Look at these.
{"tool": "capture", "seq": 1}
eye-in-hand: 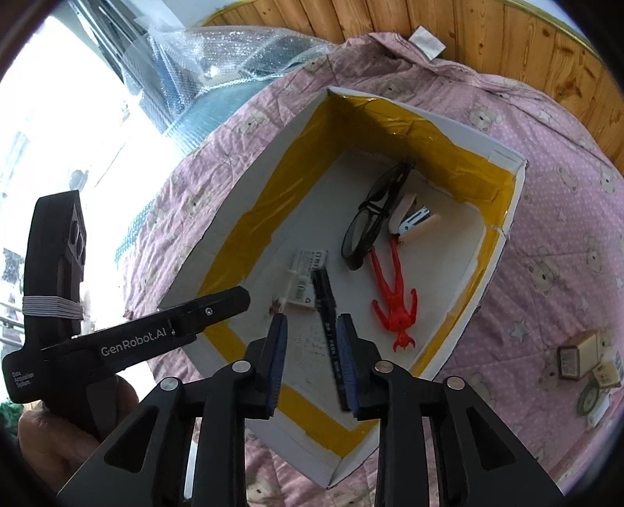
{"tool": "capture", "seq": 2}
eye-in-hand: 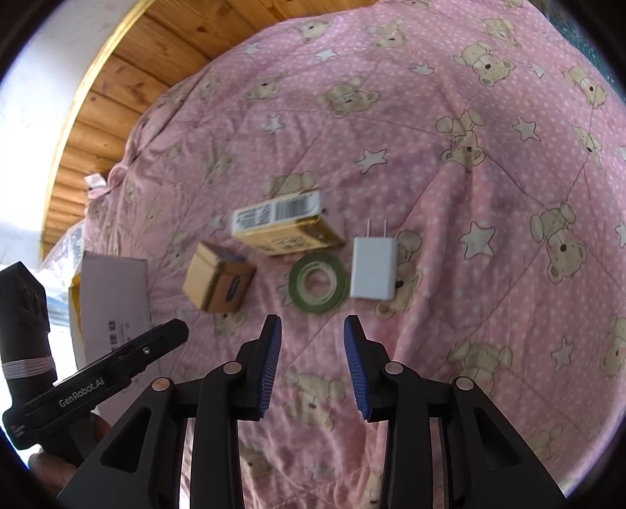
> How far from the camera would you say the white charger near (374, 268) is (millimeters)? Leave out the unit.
159
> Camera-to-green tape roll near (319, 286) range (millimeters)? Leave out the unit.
189
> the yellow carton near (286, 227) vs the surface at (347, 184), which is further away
surface at (347, 184)
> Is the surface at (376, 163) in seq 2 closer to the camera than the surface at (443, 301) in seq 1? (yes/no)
yes
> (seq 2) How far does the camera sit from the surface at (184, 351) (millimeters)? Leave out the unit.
267
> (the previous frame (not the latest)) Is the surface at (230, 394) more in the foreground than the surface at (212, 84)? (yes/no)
yes
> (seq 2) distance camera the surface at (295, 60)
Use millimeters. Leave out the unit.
233
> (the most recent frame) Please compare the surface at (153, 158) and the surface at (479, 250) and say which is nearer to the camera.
surface at (479, 250)
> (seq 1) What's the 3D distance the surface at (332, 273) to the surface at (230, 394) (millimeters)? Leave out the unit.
220
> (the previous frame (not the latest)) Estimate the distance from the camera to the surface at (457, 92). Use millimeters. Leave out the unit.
280
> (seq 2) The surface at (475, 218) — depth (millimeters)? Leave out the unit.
139
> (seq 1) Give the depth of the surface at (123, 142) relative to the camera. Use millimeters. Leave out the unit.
676
